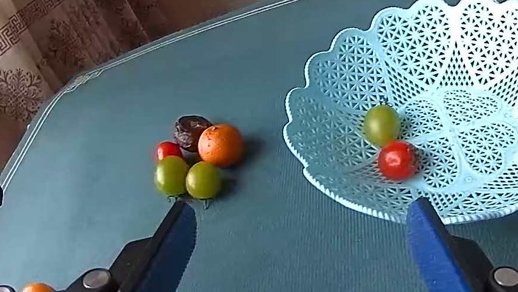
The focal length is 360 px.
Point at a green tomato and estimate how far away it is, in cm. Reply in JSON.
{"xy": [381, 123], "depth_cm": 25.6}
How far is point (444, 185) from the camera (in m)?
0.224
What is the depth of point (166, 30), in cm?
148.7
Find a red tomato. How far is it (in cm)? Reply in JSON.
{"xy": [398, 158], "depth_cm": 22.7}
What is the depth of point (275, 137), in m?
0.323
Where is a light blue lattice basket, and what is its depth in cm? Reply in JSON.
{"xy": [497, 94], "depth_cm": 26.4}
